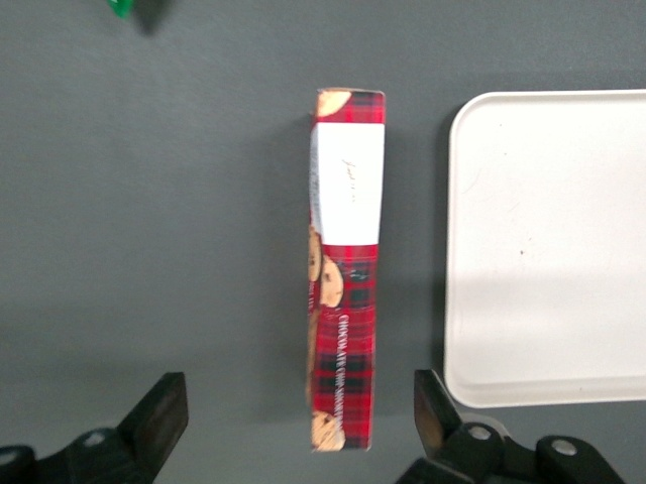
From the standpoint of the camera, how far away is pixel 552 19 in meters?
0.305

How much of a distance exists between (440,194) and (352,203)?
0.122 meters

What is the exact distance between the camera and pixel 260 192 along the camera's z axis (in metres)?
0.318

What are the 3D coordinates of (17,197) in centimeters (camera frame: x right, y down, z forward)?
(-24.5, -4.0, 31.0)

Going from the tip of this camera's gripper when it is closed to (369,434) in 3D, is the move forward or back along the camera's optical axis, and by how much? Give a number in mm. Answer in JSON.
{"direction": "forward", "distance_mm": 99}

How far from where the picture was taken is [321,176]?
0.233 meters

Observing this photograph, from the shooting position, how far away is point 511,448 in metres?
0.102

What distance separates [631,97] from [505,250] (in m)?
0.156

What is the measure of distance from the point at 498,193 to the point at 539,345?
5.69 inches

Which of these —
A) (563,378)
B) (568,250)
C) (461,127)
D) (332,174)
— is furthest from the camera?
(563,378)

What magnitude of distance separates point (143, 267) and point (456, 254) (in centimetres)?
26.2

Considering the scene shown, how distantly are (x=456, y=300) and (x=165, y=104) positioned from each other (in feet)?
0.944

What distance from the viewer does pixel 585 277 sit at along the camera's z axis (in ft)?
1.117

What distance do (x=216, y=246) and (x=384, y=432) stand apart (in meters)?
0.227

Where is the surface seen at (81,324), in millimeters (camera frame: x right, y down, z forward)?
(-208, 65, 330)

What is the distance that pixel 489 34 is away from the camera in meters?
0.304

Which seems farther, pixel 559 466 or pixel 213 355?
pixel 213 355

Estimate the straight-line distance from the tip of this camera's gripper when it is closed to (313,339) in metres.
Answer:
0.114

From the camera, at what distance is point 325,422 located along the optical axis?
0.260 meters

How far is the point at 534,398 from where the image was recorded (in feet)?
1.164

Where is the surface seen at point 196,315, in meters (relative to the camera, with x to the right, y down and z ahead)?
(-0.111, 0.058, 0.333)

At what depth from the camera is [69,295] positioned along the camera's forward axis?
0.326 metres

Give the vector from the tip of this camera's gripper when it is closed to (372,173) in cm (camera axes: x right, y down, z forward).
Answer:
(4.0, -9.6, 7.0)

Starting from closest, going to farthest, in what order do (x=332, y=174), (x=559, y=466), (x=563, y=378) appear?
(x=559, y=466), (x=332, y=174), (x=563, y=378)

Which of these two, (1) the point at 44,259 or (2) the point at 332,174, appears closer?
(2) the point at 332,174

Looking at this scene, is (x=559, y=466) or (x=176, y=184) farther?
(x=176, y=184)

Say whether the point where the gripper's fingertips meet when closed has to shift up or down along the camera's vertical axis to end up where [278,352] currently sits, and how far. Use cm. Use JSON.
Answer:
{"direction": "down", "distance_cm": 4.0}
